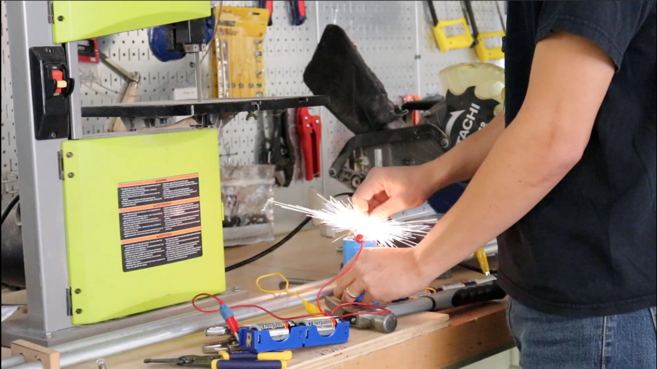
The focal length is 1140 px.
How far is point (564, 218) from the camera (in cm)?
137.0
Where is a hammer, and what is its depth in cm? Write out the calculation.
Position in the image: (417, 306)
Endpoints: (328, 310), (503, 292)
Size in pixels = √((503 − 328)² + (310 − 292)²) = 176 px
Real size ≈ 25.0 cm
Depth = focal length × real size ÷ size in pixels = 1140 × 25.0 ÷ 176 = 161.9 cm
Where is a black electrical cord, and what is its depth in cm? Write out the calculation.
Position in the image: (278, 242)
Endpoints: (226, 271), (352, 192)
Size in pixels = √((352 − 226)² + (271 − 192)²) = 149 px
Real size ≈ 25.8 cm
Depth = focal length × real size ÷ size in pixels = 1140 × 25.8 ÷ 149 = 197.4 cm
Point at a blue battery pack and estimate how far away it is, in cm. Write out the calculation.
Position in the image: (293, 339)
Endpoints: (240, 342), (348, 333)
Size in pixels = √((348 − 240)² + (342 − 333)²) = 108 px
Real size ≈ 13.5 cm
Depth = focal length × real size ÷ size in pixels = 1140 × 13.5 ÷ 108 = 142.5 cm
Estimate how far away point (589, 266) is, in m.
1.353
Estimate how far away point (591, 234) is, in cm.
135.1
